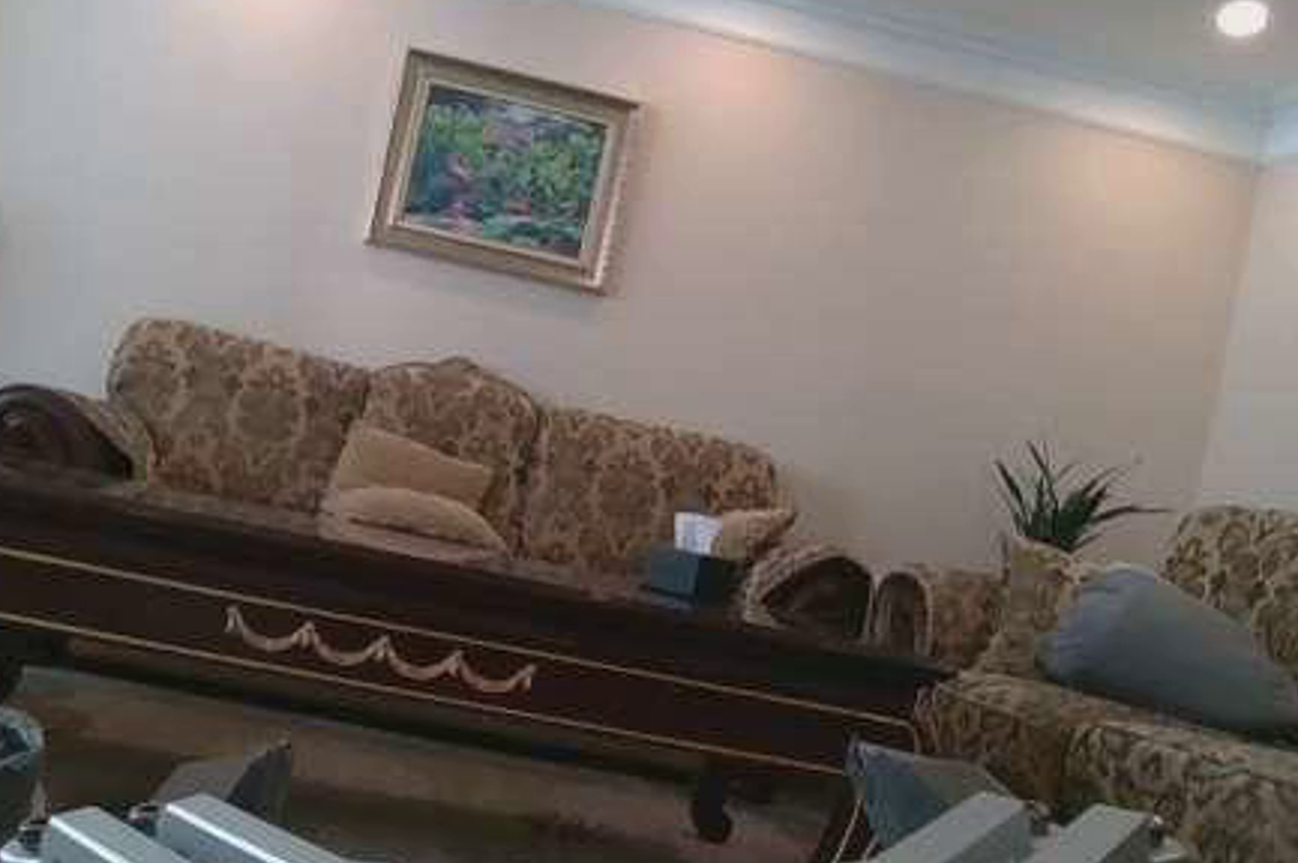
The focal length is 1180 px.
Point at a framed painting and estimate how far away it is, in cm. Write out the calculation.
Position in the image: (508, 160)
Opposite edges: (391, 146), (619, 196)
Apparent size = sqrt((619 - 391)**2 + (196 - 146)**2) = 233 px
Physical size ~ 77.7 cm
Distance = focal length * physical size / apparent size = 1180 * 77.7 / 233 = 393.5 cm
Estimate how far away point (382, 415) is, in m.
3.599
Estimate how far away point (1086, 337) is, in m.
4.101
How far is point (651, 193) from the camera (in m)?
3.969
